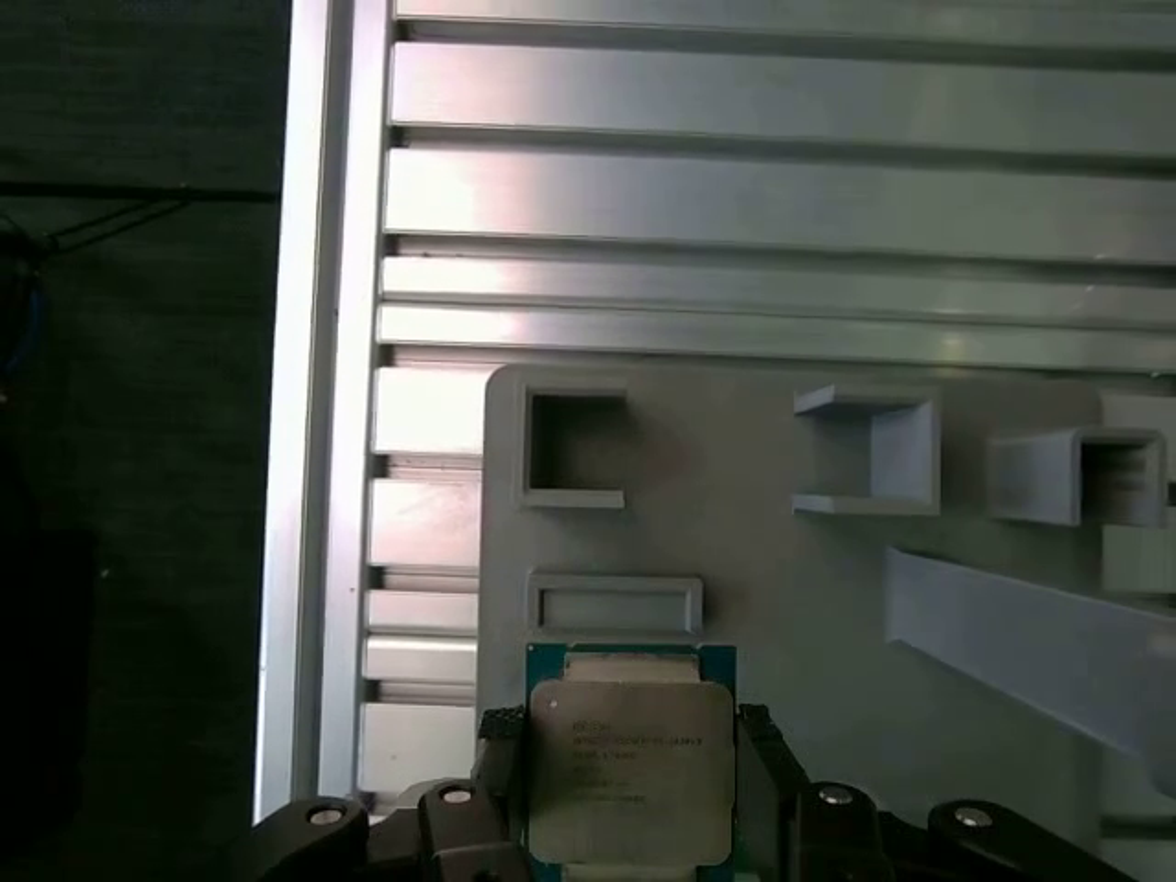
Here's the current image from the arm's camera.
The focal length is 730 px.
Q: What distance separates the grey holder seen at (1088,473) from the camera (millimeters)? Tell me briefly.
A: The grey holder seen at (1088,473) appears at a camera distance of 237 millimeters.
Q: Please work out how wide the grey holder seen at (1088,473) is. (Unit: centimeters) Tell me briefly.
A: For the grey holder seen at (1088,473), the width is 2.8 centimeters.
